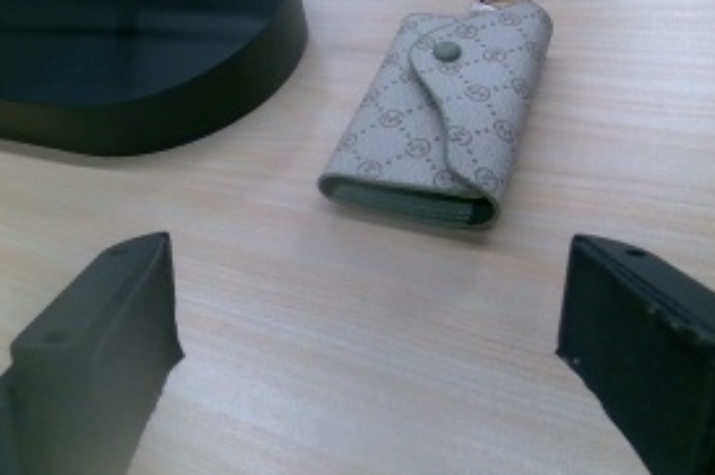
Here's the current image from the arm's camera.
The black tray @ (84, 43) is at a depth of 325 millimeters.
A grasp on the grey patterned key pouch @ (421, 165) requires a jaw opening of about 59 millimeters.
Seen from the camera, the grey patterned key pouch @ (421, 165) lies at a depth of 191 millimeters.
